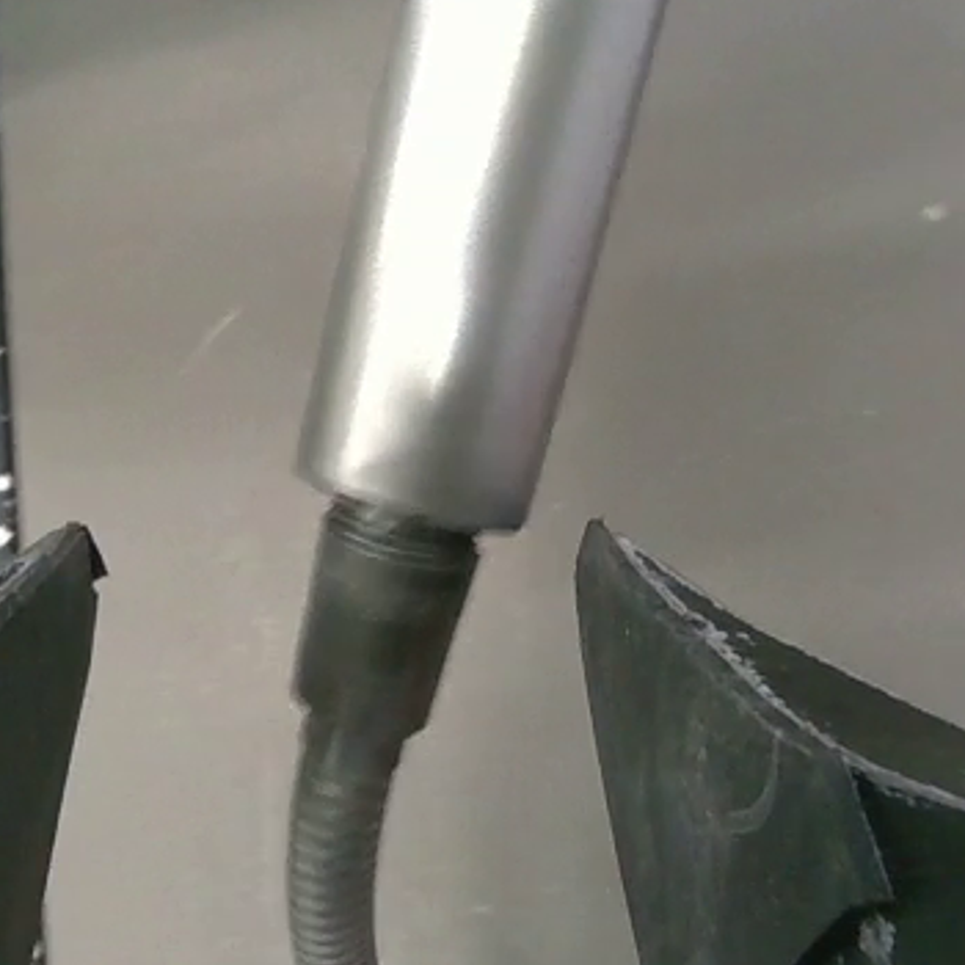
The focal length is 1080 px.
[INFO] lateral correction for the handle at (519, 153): right
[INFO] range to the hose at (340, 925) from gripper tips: 5.3cm
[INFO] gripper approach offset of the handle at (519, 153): 2.8cm
